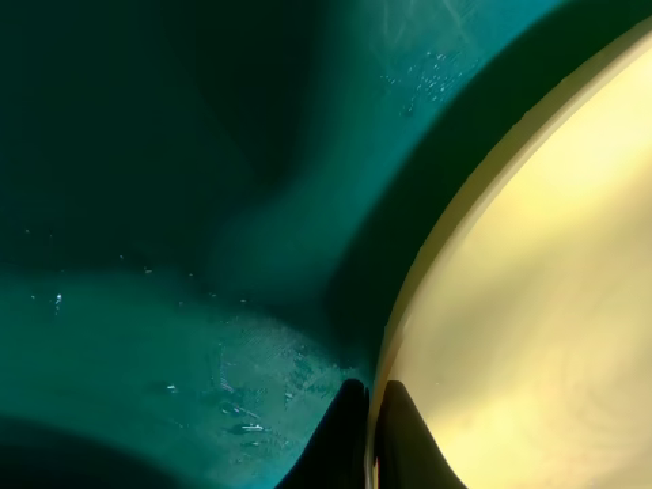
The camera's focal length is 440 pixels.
Q: i need the depth for the surface at (12, 283)
Measure in centimetres. No need to be exact. Write numbers in words.
A: Nine centimetres.
Q: i need the depth for the surface at (328, 235)
Measure in centimetres. No need to be exact. Write numbers in words.
A: Nine centimetres.
Q: i need the depth for the surface at (448, 220)
Measure in centimetres. No need to be exact. Write numbers in words.
A: Eight centimetres.
Q: i need the depth for the surface at (93, 264)
Measure in centimetres. No need to be exact. Write numbers in words.
A: Nine centimetres.
